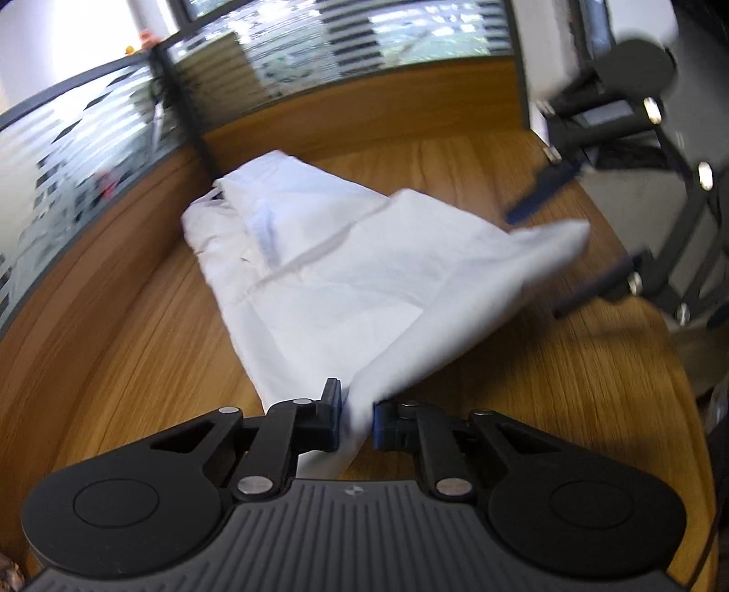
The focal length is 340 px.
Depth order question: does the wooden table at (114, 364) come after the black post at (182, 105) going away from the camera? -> no
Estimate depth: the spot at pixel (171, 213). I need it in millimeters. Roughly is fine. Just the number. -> 500
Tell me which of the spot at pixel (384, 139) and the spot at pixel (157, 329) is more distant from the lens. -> spot at pixel (384, 139)
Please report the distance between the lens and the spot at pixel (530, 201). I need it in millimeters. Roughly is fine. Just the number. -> 165
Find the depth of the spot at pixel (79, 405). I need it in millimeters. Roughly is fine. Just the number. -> 318
